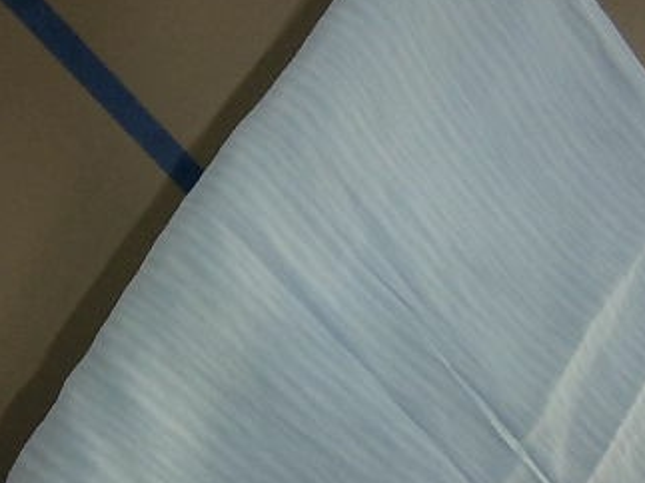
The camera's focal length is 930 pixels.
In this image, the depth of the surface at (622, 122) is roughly 39.1cm.
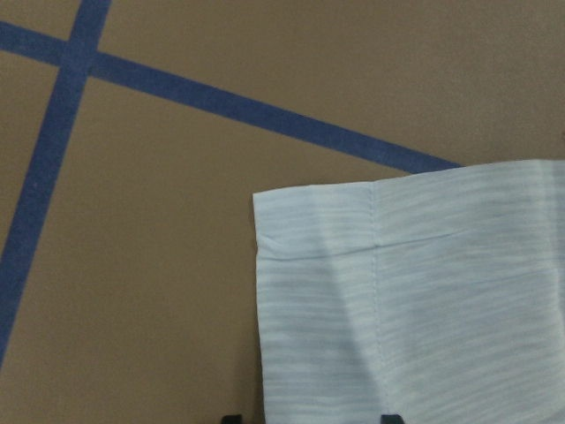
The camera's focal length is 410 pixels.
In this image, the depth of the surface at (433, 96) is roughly 17.2cm.
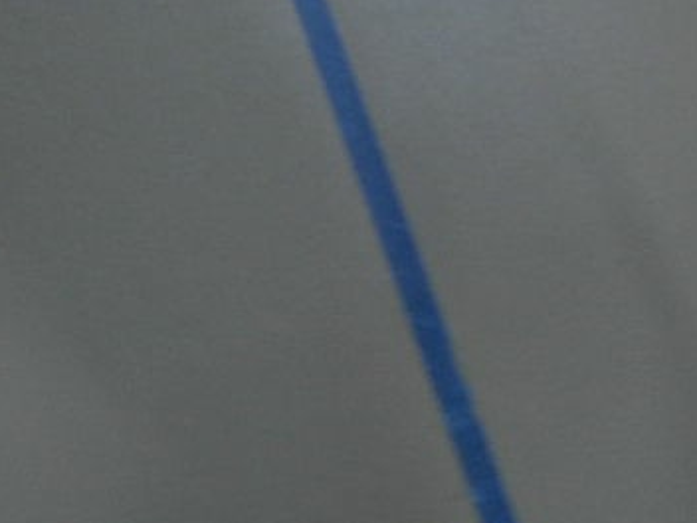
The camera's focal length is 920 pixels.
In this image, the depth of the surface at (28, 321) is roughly 29.0cm.
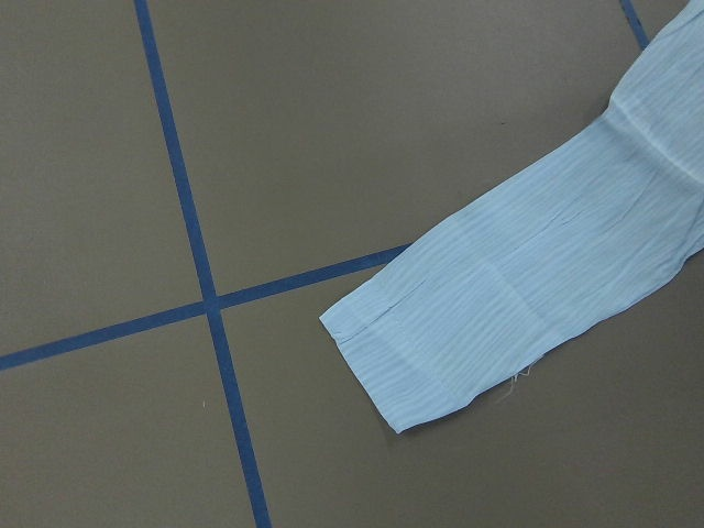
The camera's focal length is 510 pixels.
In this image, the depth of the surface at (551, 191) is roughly 39.8cm.
